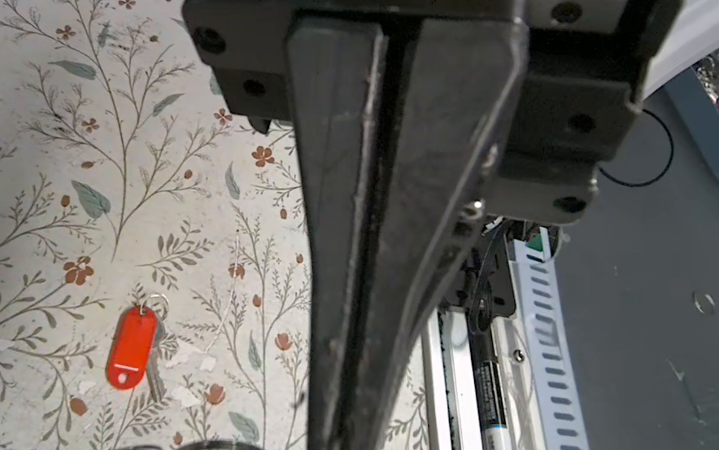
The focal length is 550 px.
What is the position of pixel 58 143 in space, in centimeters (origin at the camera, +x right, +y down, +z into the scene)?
(-21.9, -5.5, 37.4)

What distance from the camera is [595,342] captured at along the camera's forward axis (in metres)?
0.49

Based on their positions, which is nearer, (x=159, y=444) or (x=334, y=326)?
(x=334, y=326)

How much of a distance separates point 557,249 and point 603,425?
14.1 centimetres

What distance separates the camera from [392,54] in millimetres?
115

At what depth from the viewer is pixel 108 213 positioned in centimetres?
36.8

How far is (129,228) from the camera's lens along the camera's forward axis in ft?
1.21

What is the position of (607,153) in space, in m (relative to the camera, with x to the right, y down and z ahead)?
(0.059, -0.017, 0.139)

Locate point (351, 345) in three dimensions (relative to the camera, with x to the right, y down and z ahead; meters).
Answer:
(-0.002, 0.021, 0.103)

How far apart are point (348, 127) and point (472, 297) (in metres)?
0.35

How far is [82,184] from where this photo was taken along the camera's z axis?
36.9 centimetres

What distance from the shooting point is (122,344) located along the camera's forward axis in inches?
13.14

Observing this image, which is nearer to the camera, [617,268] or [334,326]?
[334,326]

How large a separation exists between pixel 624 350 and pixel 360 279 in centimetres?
46.5

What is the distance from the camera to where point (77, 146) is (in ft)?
1.24

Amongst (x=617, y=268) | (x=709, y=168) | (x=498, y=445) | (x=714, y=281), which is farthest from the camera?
(x=709, y=168)

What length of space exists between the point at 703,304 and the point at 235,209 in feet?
1.51

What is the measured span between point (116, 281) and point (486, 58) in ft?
1.03

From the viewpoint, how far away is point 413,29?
111 millimetres

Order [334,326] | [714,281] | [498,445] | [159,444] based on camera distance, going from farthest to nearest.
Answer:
[714,281] → [498,445] → [159,444] → [334,326]

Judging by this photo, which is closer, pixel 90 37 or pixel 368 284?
pixel 368 284

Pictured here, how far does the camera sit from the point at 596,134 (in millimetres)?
135

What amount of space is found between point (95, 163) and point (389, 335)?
346 millimetres
